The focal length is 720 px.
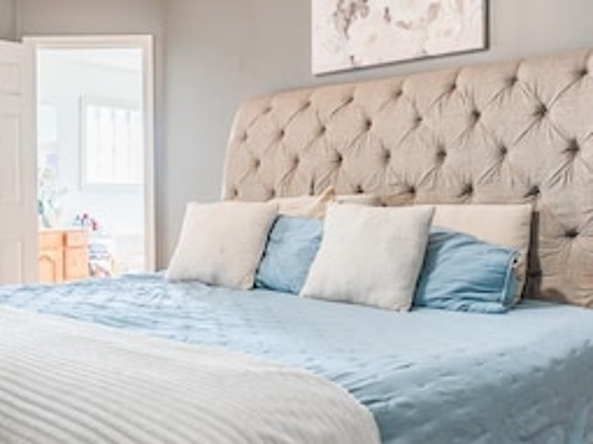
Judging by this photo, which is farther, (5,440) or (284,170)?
(284,170)

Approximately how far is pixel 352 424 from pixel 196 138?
10.4ft

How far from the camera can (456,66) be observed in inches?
124

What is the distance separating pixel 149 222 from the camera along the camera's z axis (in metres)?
4.31

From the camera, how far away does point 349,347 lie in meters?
1.67

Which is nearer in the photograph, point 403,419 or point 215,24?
point 403,419

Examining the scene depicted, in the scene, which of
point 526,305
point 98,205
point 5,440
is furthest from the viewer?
point 98,205

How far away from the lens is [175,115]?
4.25m

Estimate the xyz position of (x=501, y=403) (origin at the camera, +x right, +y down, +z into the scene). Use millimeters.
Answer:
(402, 367, 1541)

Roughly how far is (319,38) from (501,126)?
3.61 feet

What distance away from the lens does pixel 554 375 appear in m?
1.77

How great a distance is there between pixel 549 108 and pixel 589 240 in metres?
0.50

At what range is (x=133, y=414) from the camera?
1.07 m

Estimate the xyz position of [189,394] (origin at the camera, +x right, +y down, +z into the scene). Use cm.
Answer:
(-17, 27, 113)

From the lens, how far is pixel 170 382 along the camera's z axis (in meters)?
1.19

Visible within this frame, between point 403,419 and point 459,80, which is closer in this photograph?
point 403,419

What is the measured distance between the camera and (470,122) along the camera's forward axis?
115 inches

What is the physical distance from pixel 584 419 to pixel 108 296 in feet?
4.82

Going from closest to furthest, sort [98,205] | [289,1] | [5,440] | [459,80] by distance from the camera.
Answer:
[5,440] < [459,80] < [289,1] < [98,205]

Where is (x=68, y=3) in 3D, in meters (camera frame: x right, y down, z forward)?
(-1.41, -1.35, 4.24)

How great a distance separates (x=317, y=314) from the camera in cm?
217

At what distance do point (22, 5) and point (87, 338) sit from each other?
131 inches

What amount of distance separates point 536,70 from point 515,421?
160cm
